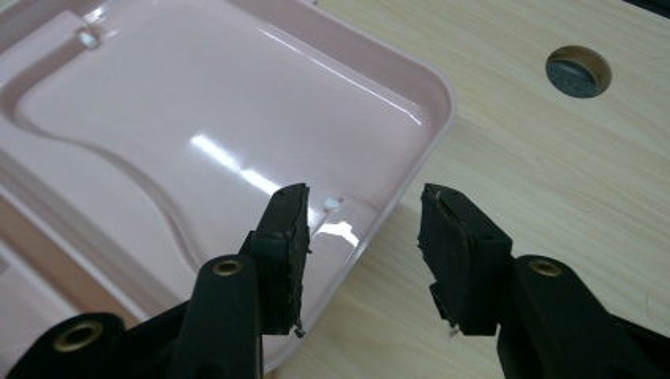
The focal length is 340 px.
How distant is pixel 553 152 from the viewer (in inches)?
9.93

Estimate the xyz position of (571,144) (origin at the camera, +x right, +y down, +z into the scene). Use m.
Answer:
(0.177, -0.034, 0.254)

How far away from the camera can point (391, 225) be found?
0.799 ft

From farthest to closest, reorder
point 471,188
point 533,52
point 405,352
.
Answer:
point 533,52 → point 471,188 → point 405,352

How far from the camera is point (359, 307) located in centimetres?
22.8

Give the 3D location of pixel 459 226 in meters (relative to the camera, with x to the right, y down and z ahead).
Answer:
(0.029, 0.008, 0.079)

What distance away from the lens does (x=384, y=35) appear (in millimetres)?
292

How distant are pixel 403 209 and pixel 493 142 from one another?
8.6 cm

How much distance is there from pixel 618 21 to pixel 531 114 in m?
0.12

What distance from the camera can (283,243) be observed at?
74 millimetres

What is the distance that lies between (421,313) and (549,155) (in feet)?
0.49

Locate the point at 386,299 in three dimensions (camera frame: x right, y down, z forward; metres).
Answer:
(0.035, 0.073, 0.229)

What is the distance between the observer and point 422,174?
253 millimetres

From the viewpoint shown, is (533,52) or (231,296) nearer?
(231,296)

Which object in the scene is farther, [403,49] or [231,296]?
[403,49]

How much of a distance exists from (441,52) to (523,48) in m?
0.07

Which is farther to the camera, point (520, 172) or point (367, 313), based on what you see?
point (520, 172)

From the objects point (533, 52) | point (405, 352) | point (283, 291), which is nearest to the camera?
point (283, 291)

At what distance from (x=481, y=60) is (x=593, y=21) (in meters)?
0.10

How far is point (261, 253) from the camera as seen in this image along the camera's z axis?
2.90 inches

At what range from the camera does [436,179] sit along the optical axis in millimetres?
252

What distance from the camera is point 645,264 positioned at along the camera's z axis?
22.6 cm

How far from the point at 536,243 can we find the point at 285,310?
21.8 cm
